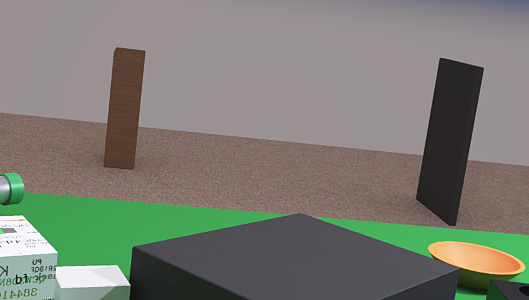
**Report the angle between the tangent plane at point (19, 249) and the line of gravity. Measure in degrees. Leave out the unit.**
90

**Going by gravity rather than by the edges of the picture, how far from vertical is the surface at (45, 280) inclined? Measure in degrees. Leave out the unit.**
0

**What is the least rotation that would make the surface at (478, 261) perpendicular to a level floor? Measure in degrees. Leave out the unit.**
46

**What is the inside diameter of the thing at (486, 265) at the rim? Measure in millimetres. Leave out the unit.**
83

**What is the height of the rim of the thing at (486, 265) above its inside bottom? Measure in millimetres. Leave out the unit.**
21

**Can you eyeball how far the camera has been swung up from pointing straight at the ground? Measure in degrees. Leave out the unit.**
79

